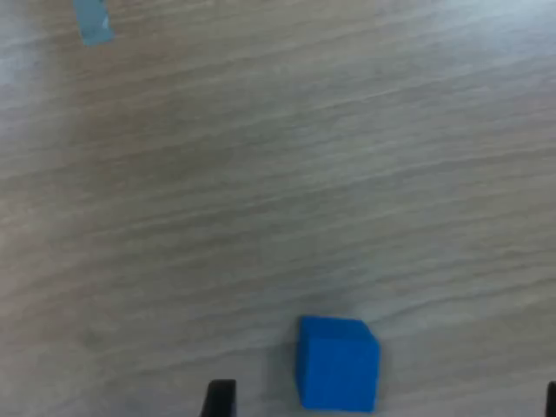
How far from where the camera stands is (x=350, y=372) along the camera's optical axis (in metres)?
0.185

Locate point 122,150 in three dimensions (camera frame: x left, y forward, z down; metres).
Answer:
(0.057, 0.196, -0.022)

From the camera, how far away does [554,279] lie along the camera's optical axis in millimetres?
212

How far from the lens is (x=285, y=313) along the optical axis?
0.680 feet

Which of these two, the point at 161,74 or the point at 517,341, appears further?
the point at 517,341

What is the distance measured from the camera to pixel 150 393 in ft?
0.682

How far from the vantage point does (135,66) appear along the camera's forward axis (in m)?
0.193

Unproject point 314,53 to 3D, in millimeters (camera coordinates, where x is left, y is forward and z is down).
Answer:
(-14, 196, -58)

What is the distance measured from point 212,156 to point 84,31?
0.062 m

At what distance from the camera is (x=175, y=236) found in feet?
0.660

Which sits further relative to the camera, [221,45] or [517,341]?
[517,341]

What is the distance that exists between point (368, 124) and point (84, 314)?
12.9 cm

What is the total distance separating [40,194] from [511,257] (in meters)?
0.181

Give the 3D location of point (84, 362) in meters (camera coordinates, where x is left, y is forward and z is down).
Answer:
(0.074, 0.205, 0.058)

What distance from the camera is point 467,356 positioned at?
0.701 feet

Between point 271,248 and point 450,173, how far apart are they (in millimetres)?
75

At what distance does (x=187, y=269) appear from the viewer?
203 millimetres

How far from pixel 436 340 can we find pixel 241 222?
91 millimetres

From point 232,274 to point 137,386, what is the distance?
0.057 metres

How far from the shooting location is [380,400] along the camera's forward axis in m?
0.214
